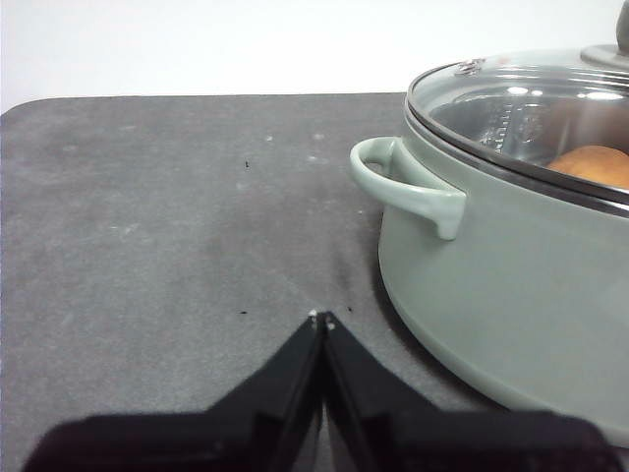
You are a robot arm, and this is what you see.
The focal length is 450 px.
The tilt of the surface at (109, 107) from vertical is 90 deg.
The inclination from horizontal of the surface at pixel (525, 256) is 89 deg.
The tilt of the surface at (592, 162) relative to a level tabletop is 6 deg.
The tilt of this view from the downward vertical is 57 deg.
